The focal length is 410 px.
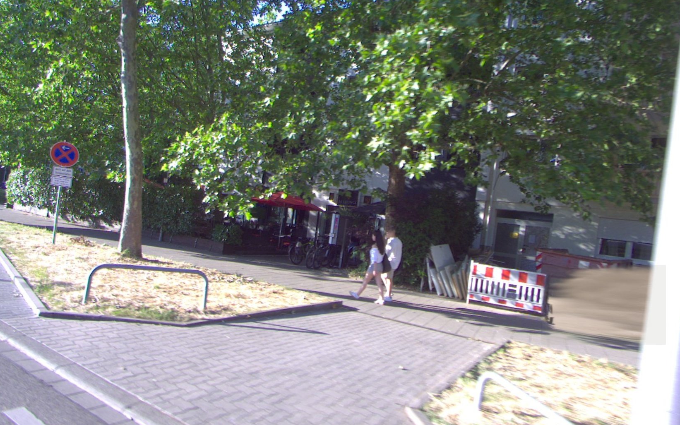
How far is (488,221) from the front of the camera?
16.8m

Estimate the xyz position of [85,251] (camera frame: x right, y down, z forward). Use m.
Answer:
(-6.08, 0.90, 9.69)

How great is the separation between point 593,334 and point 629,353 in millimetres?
1341

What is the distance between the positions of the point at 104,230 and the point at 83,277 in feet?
45.4

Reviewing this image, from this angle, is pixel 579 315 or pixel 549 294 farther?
pixel 549 294

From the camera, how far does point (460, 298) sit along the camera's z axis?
11069 mm

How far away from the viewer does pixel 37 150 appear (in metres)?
15.8

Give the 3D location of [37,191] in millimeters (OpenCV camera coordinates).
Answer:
(-16037, -1062, 21561)

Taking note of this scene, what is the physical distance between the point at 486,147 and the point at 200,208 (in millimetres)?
10921

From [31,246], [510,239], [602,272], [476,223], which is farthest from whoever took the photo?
[510,239]

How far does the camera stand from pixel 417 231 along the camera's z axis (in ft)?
37.7

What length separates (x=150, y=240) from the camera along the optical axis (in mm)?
17294

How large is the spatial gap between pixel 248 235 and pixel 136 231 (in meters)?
7.47

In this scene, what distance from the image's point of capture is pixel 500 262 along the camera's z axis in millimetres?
13715

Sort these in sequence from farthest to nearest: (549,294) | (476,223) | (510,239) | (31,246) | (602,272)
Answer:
(510,239) > (476,223) > (549,294) > (602,272) > (31,246)

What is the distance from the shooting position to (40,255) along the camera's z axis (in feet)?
27.6

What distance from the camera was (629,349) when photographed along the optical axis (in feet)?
25.3

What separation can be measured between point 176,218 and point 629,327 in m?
15.2

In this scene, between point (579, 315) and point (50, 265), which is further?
point (579, 315)

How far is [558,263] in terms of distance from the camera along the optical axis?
10860mm

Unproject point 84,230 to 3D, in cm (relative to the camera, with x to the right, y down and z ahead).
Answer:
(-1134, 77, 1798)

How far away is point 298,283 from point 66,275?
5265 millimetres
